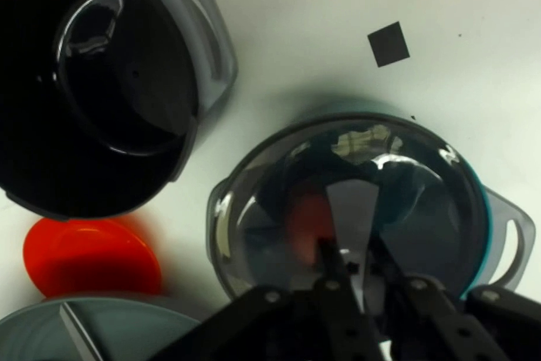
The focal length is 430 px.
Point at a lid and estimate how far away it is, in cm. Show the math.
Position in the image: (356, 175)
Edges: (216, 204), (485, 203)
Size in the image = √((485 − 216)² + (204 − 203)²) = 269 px
True size ≈ 11.0 cm
Depth = focal length × true size ÷ size in the image = 430 × 11.0 ÷ 269 = 17.6 cm
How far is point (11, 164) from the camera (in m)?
0.204
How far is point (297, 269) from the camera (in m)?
0.180
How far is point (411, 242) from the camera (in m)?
0.176
